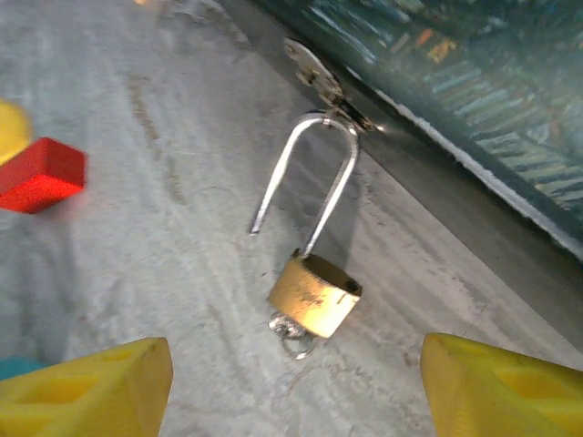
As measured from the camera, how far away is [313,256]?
0.149 m

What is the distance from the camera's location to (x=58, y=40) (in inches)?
12.29

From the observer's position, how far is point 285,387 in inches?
5.93

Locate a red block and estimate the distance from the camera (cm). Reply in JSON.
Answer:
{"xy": [42, 172], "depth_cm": 21.9}

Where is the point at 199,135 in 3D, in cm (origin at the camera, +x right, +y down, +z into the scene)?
(-5.4, -4.9, 20.8)

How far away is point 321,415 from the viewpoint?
0.142 metres

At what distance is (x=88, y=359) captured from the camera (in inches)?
3.07

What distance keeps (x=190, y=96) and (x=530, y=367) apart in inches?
8.42

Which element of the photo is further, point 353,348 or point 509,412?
point 353,348

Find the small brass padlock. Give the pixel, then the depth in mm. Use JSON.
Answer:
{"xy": [315, 296], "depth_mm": 133}

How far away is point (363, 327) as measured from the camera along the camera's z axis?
0.469 ft

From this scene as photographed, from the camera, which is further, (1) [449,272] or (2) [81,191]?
(2) [81,191]

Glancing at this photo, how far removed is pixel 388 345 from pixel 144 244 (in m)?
0.146

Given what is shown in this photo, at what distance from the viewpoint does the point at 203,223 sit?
0.191m

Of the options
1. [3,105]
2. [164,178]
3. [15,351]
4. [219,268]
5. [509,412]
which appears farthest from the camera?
[15,351]

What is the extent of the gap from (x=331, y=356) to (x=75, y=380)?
0.098m

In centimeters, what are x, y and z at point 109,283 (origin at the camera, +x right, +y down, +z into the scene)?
(-10.9, 3.9, 21.1)

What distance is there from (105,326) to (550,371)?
21.1cm

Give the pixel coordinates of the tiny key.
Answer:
(291,329)

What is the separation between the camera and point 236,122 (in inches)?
7.81
